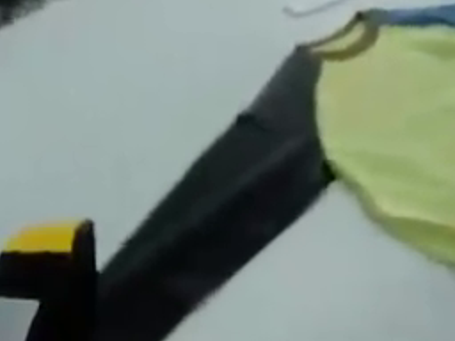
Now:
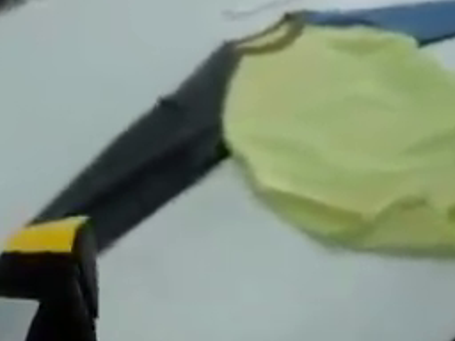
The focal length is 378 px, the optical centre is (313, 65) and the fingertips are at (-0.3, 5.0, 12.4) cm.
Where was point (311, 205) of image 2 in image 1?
[437, 229]
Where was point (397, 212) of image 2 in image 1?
out of view
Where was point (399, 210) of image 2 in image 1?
out of view
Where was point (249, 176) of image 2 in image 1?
[363, 199]
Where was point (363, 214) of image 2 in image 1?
out of view
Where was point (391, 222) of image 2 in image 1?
out of view
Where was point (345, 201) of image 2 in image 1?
out of view
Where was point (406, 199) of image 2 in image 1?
out of view
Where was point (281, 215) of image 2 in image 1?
[406, 242]
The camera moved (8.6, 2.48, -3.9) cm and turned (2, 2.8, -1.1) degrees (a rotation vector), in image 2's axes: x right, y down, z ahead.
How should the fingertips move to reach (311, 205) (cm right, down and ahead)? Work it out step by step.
In image 1: (437, 229)
Lens distortion: too large to triangulate
Estimated depth ≈ 31.0 cm
Right of the camera ≈ -0.2 cm
Down from the camera ≈ 12.1 cm
From the fingertips = (right, down, depth) - fingertips = (-0.2, 12.1, 31.0) - (-0.3, 5.0, 12.4) = (0.1, 7.1, 18.6) cm
Between the fingers? no
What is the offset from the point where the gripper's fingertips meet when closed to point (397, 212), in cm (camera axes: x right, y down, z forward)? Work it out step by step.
In image 1: out of view, so can't triangulate
Estimated depth ≈ 29.0 cm
Right of the camera ≈ 6.9 cm
Down from the camera ≈ 12.1 cm
From the fingertips = (right, down, depth) - fingertips = (6.9, 12.1, 29.0) - (-0.3, 5.0, 12.4) = (7.2, 7.1, 16.6) cm
Between the fingers? no
